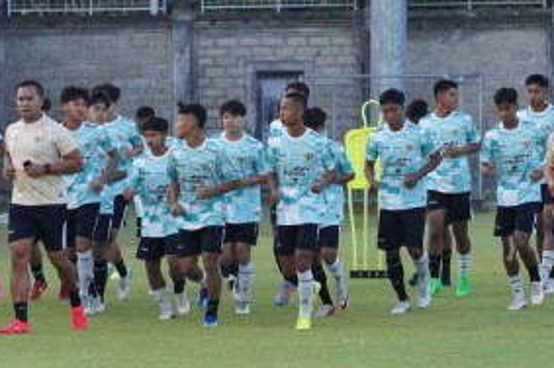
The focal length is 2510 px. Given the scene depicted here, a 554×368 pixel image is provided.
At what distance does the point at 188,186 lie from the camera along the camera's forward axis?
21.8 meters

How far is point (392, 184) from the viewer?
23045 millimetres

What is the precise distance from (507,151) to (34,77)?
24561 millimetres

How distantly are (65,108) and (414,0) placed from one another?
23.6 meters

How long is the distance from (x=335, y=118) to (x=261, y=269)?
1660 centimetres

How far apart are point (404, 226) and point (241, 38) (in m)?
24.0

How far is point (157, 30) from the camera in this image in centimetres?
4697

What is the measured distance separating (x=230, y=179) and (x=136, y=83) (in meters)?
25.4

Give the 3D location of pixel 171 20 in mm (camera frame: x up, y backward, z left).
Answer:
(3058, -46790, 1977)

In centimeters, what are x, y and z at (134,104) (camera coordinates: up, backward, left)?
(149, -4719, 270)

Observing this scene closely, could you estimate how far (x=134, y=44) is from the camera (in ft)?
155

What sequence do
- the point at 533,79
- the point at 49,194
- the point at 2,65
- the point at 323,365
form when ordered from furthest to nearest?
the point at 2,65, the point at 533,79, the point at 49,194, the point at 323,365

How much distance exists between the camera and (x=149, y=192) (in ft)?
74.1

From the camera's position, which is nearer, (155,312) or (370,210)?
(155,312)

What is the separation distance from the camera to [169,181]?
71.9 feet

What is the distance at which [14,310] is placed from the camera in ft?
68.3

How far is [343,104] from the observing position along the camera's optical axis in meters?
46.3

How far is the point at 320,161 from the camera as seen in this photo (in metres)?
21.5

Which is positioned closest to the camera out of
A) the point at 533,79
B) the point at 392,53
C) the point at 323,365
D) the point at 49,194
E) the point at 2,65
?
the point at 323,365

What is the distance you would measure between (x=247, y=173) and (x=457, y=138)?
3413mm

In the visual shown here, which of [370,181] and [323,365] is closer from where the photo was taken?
[323,365]

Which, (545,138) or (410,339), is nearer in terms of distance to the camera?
(410,339)

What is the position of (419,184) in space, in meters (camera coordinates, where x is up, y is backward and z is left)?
(-0.01, -23.18, -1.32)
